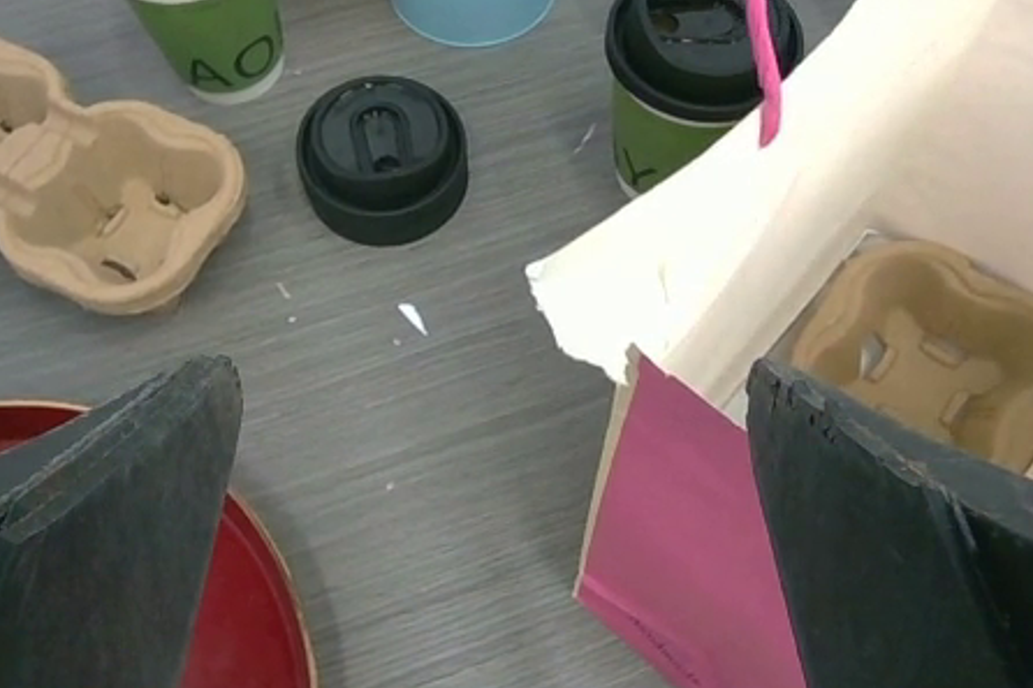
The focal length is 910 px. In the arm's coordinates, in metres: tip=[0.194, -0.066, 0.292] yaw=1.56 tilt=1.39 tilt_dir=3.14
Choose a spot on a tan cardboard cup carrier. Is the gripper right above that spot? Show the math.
Tan cardboard cup carrier: at (105, 200)
Spot straight below the gripper: (507, 621)
Gap right in the image ≈ -0.208 m
Gap up in the image ≈ 0.202 m
Image right, in the arm's axes = (cos(yaw), sin(yaw)) = (cos(1.56), sin(1.56)) = (0.011, 1.000)
Image up, in the arm's axes = (-sin(yaw), cos(yaw)) = (-1.000, 0.011)
Move = gap right × image right + gap up × image up = -0.208 × (0.011, 1.000) + 0.202 × (-1.000, 0.011) = (-0.204, -0.206) m
Target = tip + move = (0.194, -0.066) + (-0.204, -0.206) = (-0.010, -0.272) m
Length of the move = √((-0.204)² + (-0.206)²) = 0.290 m
Lined up (within 0.02 m)? 0.290 ≥ 0.02, so no
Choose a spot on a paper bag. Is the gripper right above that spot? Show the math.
Paper bag: at (1031, 107)
Spot straight below the gripper: (507, 621)
Gap right in the image ≈ 0.185 m
Gap up in the image ≈ 0.145 m
Image right, in the arm's axes = (cos(yaw), sin(yaw)) = (cos(1.56), sin(1.56)) = (0.011, 1.000)
Image up, in the arm's axes = (-sin(yaw), cos(yaw)) = (-1.000, 0.011)
Move = gap right × image right + gap up × image up = 0.185 × (0.011, 1.000) + 0.145 × (-1.000, 0.011) = (-0.143, 0.187) m
Target = tip + move = (0.194, -0.066) + (-0.143, 0.187) = (0.051, 0.121) m
Length of the move = √((-0.143)² + 0.187²) = 0.235 m
Lined up (within 0.02 m)? 0.235 ≥ 0.02, so no
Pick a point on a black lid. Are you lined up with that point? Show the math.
Black lid: at (383, 144)
Spot straight below the gripper: (507, 621)
Gap right in the image ≈ -0.063 m
Gap up in the image ≈ 0.224 m
Image right, in the arm's axes = (cos(yaw), sin(yaw)) = (cos(1.56), sin(1.56)) = (0.011, 1.000)
Image up, in the arm's axes = (-sin(yaw), cos(yaw)) = (-1.000, 0.011)
Move = gap right × image right + gap up × image up = -0.063 × (0.011, 1.000) + 0.224 × (-1.000, 0.011) = (-0.225, -0.061) m
Target = tip + move = (0.194, -0.066) + (-0.225, -0.061) = (-0.031, -0.127) m
Length of the move = √((-0.225)² + (-0.061)²) = 0.233 m
Lined up (within 0.02 m)? 0.233 ≥ 0.02, so no
